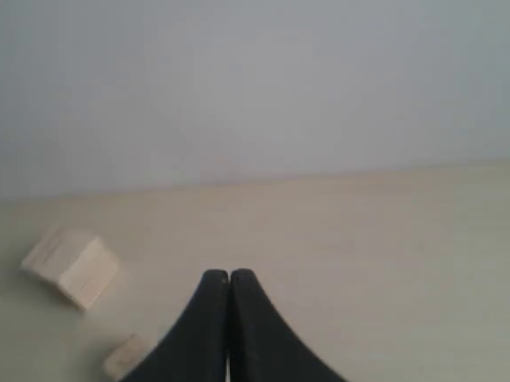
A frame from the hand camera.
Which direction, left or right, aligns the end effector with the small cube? Left, I think.
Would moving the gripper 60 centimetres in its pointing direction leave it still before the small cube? Nope.
